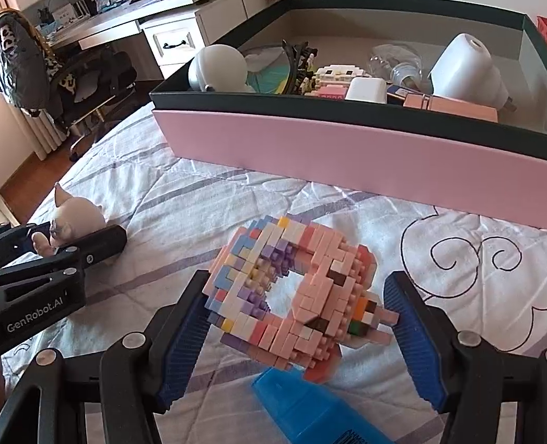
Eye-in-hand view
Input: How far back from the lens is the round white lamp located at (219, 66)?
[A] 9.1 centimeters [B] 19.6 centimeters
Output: B
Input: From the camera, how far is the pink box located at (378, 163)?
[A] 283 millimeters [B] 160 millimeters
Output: B
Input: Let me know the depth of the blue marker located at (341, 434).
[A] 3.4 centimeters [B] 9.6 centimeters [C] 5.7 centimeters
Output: B
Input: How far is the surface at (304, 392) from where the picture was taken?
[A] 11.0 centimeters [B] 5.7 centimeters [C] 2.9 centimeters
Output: A
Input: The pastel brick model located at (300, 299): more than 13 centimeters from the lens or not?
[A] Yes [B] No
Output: B
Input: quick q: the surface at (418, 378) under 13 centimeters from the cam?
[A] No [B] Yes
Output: B
